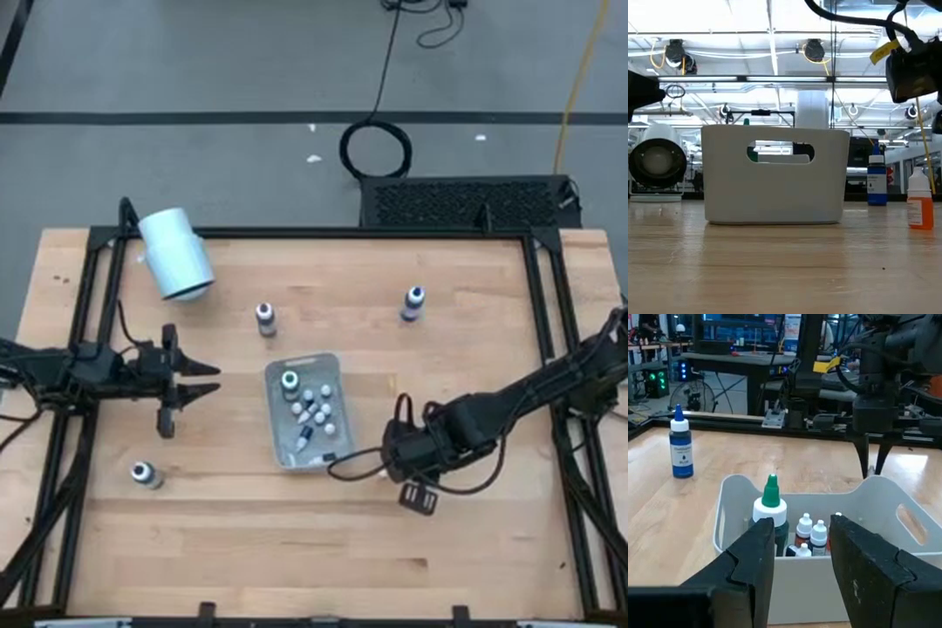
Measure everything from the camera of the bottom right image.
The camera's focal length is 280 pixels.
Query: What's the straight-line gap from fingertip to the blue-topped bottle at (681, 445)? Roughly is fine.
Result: ~14 inches
